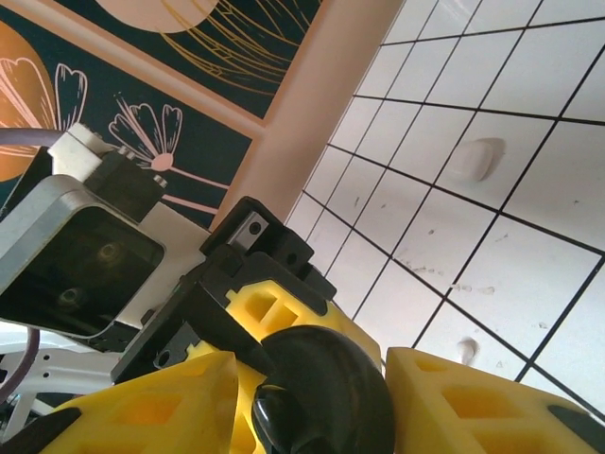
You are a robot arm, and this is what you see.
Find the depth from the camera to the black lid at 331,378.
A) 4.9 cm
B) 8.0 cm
B)
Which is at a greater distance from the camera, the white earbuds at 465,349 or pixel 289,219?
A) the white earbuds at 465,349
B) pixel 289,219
B)
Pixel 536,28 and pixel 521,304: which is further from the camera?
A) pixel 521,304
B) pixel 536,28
B)
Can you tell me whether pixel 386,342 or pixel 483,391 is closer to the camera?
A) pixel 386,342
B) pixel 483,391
B)
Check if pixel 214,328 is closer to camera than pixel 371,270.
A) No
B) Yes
B)
